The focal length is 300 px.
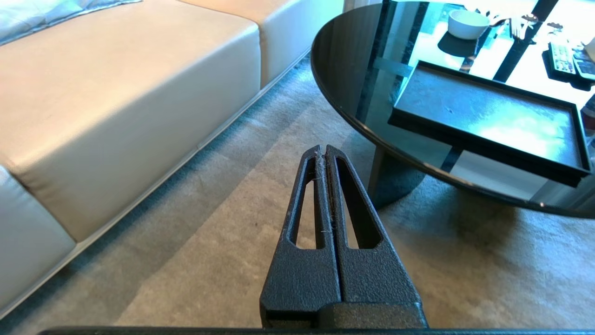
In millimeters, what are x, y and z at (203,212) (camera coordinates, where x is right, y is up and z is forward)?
(-301, -125, 990)

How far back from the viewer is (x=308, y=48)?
1.483 metres

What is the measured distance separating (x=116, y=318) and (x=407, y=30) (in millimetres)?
1154

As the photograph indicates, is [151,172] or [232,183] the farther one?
[232,183]

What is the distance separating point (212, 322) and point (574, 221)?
46.98 inches

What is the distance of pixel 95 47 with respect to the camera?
789mm

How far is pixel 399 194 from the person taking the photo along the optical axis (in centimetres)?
102.9

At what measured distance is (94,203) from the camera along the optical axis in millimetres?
704

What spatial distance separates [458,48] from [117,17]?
1027mm

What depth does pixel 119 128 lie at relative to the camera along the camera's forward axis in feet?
2.207

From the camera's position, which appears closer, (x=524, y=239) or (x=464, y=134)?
(x=464, y=134)

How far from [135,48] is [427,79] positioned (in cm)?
75.0

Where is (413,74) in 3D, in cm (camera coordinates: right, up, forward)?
(28.7, 24.6, 74.8)

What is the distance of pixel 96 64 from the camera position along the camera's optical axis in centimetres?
73.7

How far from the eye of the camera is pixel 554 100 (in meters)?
0.690

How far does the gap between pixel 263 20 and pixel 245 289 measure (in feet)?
2.864

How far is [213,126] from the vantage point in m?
1.013

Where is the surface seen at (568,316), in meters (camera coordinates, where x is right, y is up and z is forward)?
(0.723, -0.378, 0.811)

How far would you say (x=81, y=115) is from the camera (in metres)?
0.620

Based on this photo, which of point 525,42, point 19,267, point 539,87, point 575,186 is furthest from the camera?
point 525,42

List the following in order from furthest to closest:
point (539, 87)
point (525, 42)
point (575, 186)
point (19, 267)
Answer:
1. point (525, 42)
2. point (539, 87)
3. point (19, 267)
4. point (575, 186)

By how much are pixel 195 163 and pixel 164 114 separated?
0.386 meters

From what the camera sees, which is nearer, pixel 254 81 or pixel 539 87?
pixel 539 87
